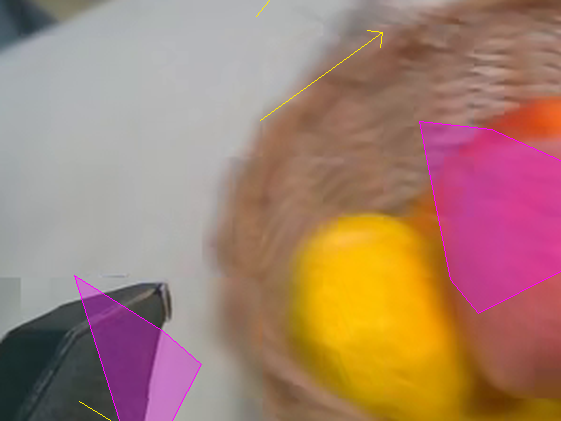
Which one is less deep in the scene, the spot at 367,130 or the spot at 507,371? spot at 507,371
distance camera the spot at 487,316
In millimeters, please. 172
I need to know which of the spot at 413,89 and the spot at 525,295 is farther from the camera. spot at 413,89
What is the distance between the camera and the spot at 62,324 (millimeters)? 81
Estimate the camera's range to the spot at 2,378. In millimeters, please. 71
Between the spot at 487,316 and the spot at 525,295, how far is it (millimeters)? 12
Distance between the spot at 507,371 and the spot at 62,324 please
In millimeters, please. 117
